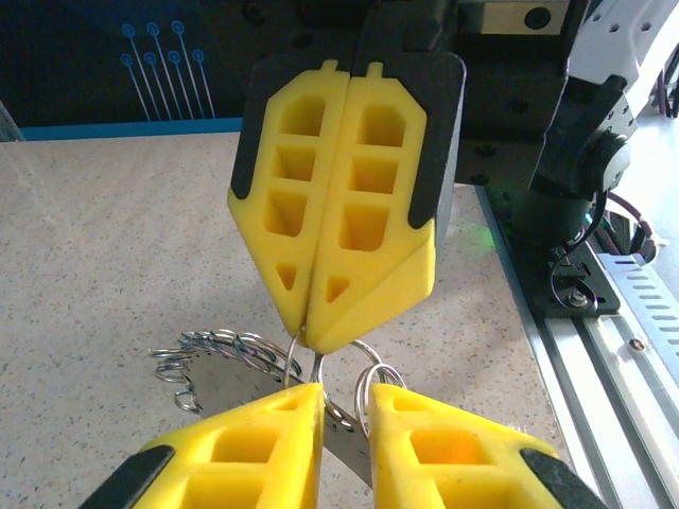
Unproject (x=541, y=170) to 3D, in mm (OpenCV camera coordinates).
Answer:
(159, -66, 322)

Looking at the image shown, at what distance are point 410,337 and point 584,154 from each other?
186 millimetres

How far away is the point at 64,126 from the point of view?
68.4 cm

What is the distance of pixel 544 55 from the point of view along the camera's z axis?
0.112 m

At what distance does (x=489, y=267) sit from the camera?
0.378 metres

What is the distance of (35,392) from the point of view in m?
0.312

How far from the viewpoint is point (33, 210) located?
19.35 inches

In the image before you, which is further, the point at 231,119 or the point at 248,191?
the point at 231,119

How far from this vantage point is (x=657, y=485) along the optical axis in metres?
0.242

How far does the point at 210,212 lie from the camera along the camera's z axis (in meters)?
0.466

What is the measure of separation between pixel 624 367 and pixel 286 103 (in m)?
0.319

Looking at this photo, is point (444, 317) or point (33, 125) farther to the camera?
point (33, 125)

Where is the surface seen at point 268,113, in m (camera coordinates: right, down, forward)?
(-0.017, -0.034, 0.100)

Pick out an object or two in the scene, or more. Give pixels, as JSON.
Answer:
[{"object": "silver keyring", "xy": [228, 346]}]

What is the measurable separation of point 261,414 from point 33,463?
29.6 centimetres

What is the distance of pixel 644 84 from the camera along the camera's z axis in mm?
286

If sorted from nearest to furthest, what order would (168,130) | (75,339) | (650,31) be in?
(650,31) < (75,339) < (168,130)

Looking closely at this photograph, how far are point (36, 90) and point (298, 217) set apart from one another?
0.764m
